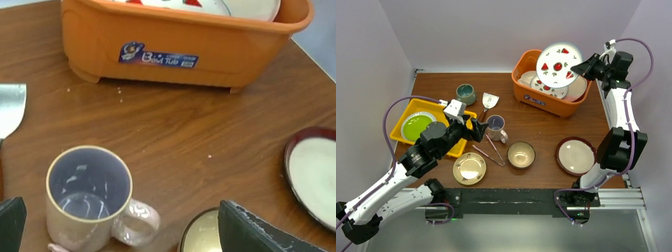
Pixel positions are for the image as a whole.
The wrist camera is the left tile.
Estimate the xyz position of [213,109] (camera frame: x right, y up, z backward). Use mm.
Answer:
(77, 28, -612)

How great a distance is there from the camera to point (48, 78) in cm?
55.2

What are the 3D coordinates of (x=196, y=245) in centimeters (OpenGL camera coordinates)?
(3.5, -14.8, -42.9)

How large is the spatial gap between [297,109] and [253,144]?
143 mm

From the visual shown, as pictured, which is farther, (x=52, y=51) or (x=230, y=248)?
(x=52, y=51)

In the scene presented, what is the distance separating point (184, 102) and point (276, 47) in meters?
0.17

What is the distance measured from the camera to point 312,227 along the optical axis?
1.724 ft

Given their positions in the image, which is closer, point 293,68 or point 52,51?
point 52,51

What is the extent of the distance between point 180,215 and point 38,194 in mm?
191

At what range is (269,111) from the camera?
648 mm

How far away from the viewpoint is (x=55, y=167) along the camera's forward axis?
345mm

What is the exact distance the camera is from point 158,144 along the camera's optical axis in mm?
535

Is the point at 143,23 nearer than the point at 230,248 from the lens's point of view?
No

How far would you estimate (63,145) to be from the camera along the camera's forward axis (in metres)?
0.49

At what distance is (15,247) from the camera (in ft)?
0.43

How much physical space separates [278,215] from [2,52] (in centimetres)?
50.1

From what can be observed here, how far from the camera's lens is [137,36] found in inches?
19.13
